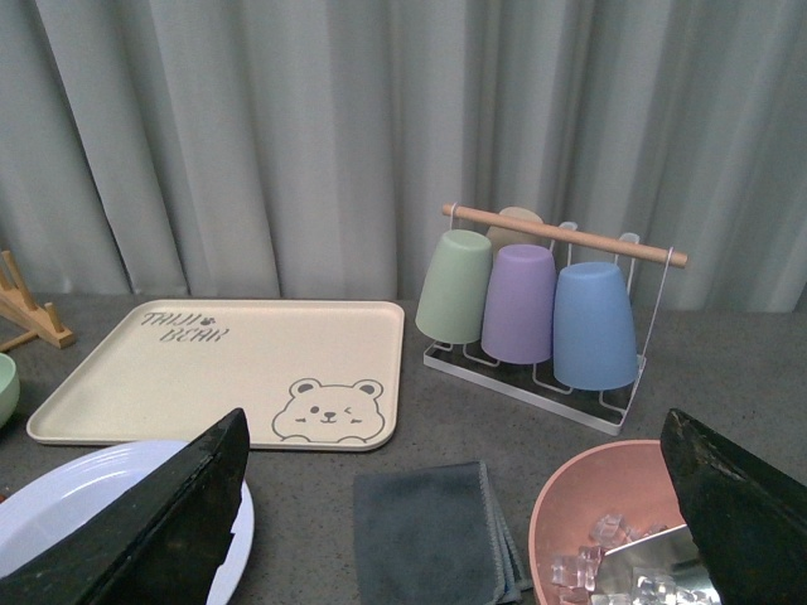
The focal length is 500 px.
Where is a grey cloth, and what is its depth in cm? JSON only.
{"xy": [429, 530], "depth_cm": 40.0}
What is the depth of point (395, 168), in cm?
67.3
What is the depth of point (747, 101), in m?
0.58
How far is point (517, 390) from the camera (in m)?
0.55
